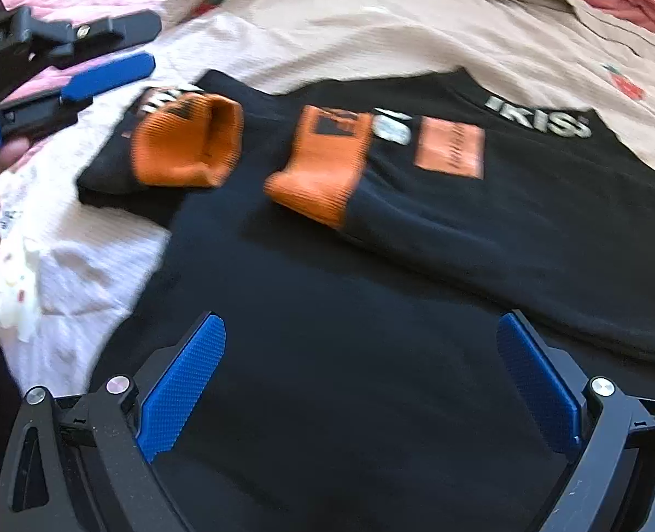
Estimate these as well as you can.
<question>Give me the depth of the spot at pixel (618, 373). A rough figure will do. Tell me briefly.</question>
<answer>Close to 13 cm.</answer>
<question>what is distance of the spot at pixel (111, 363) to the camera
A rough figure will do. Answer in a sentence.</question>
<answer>The camera is 17 cm from the spot at pixel (111, 363).</answer>
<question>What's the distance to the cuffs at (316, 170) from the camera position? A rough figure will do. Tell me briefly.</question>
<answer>About 20 cm.</answer>
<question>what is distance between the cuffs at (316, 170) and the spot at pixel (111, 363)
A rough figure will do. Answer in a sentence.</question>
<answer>My estimate is 17 cm.</answer>
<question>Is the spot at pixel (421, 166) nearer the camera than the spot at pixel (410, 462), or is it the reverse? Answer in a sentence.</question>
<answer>It looks like the spot at pixel (410, 462) is nearer.</answer>
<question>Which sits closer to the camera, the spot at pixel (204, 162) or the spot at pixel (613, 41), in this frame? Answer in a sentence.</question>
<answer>The spot at pixel (204, 162) is nearer.</answer>
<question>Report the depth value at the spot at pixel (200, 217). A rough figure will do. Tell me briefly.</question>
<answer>Approximately 20 cm.</answer>
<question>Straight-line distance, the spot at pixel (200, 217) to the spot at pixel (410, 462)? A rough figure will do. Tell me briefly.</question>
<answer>Straight line: 18 cm.</answer>
